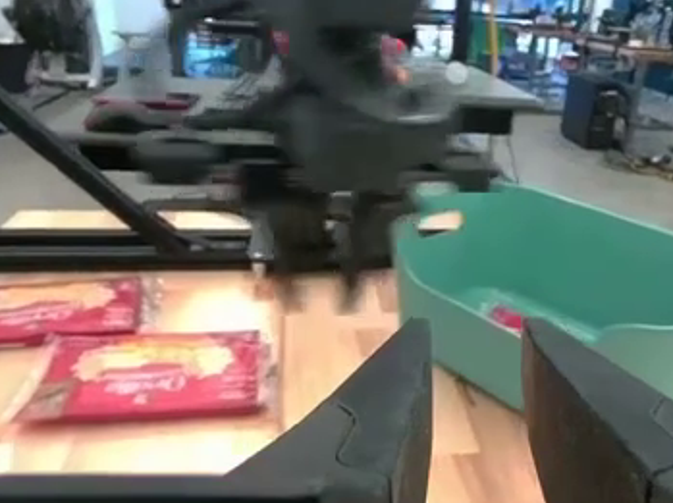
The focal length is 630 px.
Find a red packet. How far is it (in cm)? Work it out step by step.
Position in the image: (134, 376)
Opposite edges: (40, 380), (265, 371)
Size in pixels = √((265 − 40)² + (380 − 371)²) = 225 px
Physical size ≈ 16.1 cm
Depth = focal length × physical size ÷ size in pixels = 630 × 16.1 ÷ 225 = 45.1 cm
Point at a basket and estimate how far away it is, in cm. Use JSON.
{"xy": [540, 259], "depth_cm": 61.8}
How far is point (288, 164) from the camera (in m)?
0.302
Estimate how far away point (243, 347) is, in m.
0.508
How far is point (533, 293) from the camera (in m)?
0.631
